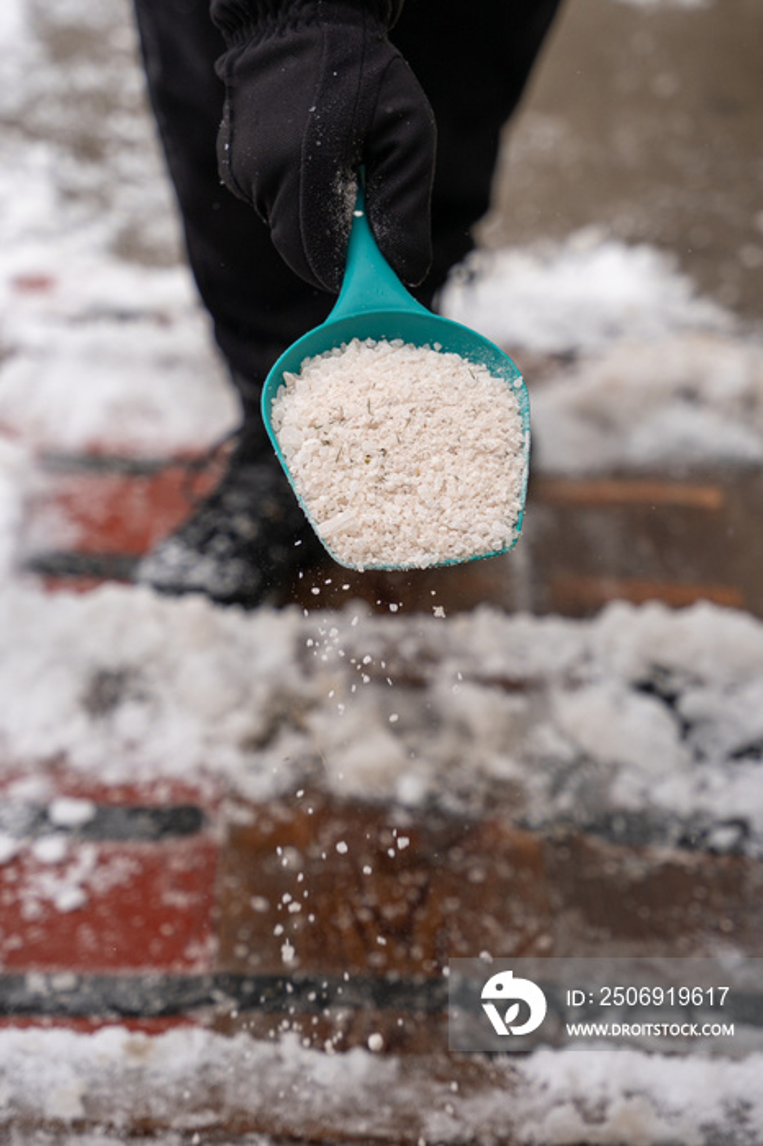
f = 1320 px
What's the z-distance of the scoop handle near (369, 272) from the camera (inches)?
27.5 inches from the camera.

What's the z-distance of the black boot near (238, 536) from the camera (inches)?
36.6 inches from the camera.

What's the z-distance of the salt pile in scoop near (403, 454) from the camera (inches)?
27.0 inches from the camera.

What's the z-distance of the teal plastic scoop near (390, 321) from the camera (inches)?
27.8 inches from the camera.

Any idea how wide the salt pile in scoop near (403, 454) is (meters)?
Somewhere near 0.122 meters.

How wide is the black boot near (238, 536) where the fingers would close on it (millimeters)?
Somewhere near 109 millimeters.

